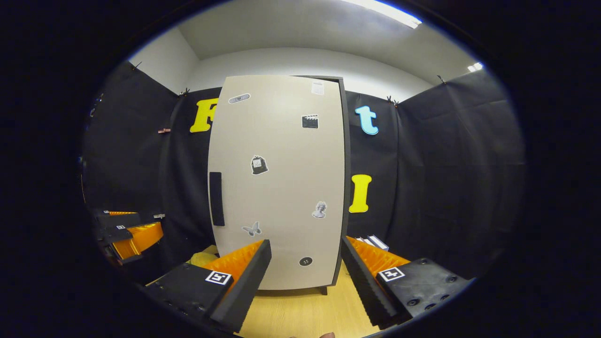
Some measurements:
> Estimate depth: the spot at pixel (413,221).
The depth of the spot at pixel (413,221) is 73.8cm.
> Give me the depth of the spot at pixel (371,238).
In camera coordinates, the spot at pixel (371,238) has a depth of 55.4cm.
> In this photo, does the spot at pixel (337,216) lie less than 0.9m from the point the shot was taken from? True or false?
True
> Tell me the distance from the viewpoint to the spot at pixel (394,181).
The distance between the lens and the spot at pixel (394,181) is 92.2cm.
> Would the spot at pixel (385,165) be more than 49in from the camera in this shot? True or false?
False
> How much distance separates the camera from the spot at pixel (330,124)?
The spot at pixel (330,124) appears at a camera distance of 37.7cm.
